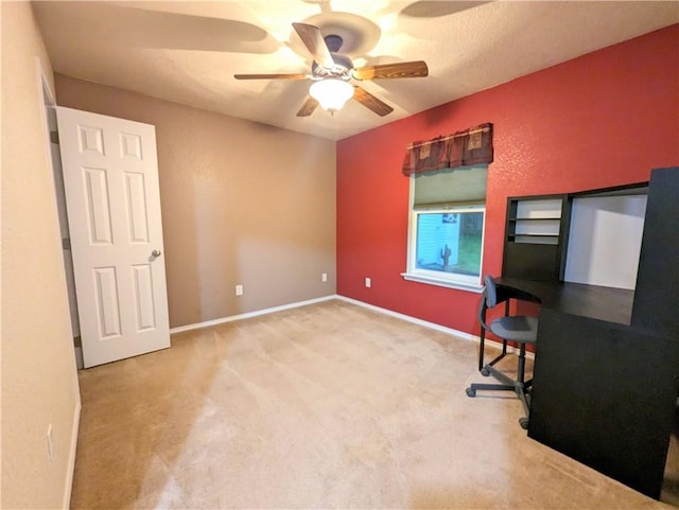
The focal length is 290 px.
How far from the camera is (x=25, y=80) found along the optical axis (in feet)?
4.43

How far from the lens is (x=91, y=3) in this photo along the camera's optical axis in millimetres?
1629

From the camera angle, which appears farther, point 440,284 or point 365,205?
point 365,205

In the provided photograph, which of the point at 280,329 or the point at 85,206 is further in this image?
the point at 280,329

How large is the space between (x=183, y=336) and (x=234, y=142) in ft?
7.42

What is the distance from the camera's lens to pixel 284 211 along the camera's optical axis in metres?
3.91

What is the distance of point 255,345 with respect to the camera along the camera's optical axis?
9.44 feet

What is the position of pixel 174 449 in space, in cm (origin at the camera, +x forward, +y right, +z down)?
(156, -90, 106)

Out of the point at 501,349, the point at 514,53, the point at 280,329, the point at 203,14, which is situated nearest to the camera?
the point at 203,14

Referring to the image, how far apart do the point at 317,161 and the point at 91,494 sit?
12.6ft

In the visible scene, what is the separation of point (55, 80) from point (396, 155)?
3266 millimetres

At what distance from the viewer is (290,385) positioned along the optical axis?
218cm

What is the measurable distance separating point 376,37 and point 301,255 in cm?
278

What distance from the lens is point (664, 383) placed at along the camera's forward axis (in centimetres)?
128

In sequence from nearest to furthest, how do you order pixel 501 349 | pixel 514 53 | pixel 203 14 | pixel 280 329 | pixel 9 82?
pixel 9 82 → pixel 203 14 → pixel 514 53 → pixel 501 349 → pixel 280 329

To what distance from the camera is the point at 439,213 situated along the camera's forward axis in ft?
10.7

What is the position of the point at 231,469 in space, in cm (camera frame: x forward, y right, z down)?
(145, -54, 108)

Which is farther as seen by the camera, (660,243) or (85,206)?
(85,206)

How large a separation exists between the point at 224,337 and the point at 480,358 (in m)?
2.47

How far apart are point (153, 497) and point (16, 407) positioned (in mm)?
795

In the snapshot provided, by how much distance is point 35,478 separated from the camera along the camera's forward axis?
924 millimetres

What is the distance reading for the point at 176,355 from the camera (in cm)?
266

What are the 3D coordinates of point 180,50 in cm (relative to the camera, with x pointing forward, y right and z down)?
(205, -113, -146)
